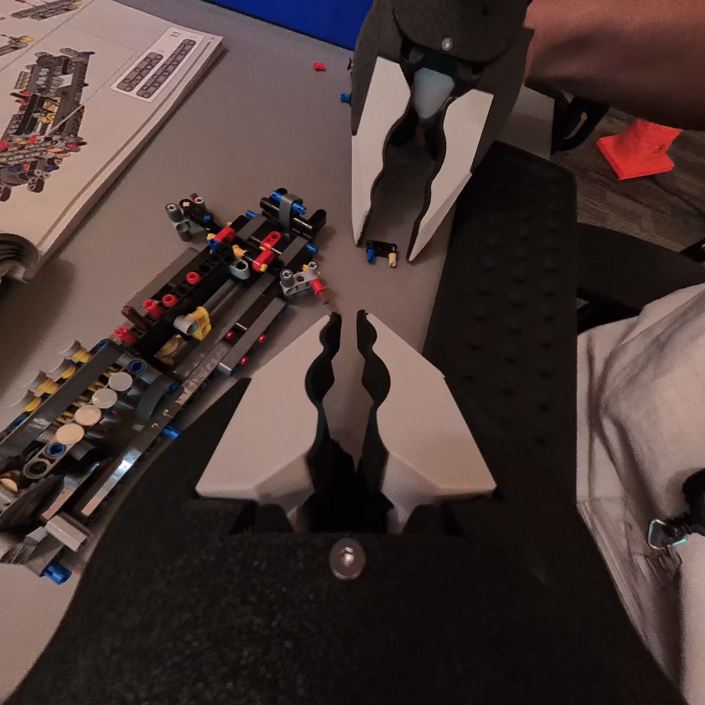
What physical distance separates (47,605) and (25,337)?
0.410 feet

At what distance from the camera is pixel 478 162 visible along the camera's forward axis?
0.609ft

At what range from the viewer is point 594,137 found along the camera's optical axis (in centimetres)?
170.3

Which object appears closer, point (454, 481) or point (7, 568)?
point (454, 481)

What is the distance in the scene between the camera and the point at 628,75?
0.235 metres

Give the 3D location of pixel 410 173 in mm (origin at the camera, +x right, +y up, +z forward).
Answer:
(50, 155, 259)

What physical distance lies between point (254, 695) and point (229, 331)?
153mm

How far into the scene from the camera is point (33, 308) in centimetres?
16.1

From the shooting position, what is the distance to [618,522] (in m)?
0.157

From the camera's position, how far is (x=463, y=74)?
0.170 metres

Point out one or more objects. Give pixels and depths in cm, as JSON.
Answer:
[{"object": "partly built chassis", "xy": [212, 304], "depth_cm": 16.8}, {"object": "perforated black panel", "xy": [508, 304], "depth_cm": 20.0}, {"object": "grey table", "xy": [266, 124], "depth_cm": 24.6}, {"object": "open instruction booklet", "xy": [93, 93], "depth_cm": 22.0}]

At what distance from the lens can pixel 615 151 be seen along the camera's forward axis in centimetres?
158.3

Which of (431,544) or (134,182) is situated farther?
(134,182)

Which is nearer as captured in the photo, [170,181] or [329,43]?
[170,181]

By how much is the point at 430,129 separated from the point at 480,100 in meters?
0.055

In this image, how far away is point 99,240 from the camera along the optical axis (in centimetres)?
18.2

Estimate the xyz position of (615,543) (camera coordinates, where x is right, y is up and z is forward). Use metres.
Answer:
(0.137, -0.100, 0.156)

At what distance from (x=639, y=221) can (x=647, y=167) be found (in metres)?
0.358
